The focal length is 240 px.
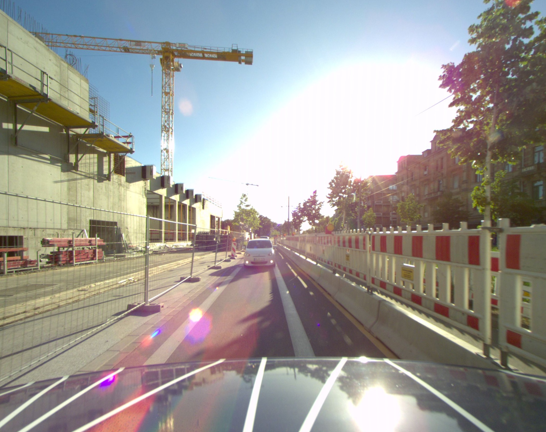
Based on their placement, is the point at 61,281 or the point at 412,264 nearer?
the point at 412,264

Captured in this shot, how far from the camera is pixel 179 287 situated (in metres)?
7.77

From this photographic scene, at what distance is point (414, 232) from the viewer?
2154 inches

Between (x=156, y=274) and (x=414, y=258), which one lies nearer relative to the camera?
(x=414, y=258)

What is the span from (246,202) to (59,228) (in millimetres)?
25271

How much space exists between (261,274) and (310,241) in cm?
265

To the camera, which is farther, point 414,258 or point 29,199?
point 29,199

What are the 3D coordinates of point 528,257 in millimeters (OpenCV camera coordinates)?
(13670, 2263, 13057)

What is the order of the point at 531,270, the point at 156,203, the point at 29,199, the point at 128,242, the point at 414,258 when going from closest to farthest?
the point at 531,270
the point at 414,258
the point at 29,199
the point at 128,242
the point at 156,203

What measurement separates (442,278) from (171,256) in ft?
58.3

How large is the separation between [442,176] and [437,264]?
4833cm

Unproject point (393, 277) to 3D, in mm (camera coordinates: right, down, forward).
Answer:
(3815, 1981, 7517)

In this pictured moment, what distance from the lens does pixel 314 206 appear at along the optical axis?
84.6ft

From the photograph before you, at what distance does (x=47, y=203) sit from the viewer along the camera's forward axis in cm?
1206

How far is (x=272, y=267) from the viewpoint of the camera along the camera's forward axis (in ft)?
38.3

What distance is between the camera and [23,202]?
36.0 ft

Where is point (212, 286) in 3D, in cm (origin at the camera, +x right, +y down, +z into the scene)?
(-210, 247, 797)

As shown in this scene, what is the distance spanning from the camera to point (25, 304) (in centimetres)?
493

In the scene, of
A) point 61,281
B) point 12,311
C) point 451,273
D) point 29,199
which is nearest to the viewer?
point 451,273

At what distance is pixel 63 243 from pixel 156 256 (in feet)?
24.3

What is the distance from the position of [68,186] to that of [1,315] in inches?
461

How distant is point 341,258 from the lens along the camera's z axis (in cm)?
547

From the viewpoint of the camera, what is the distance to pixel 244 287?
7671mm
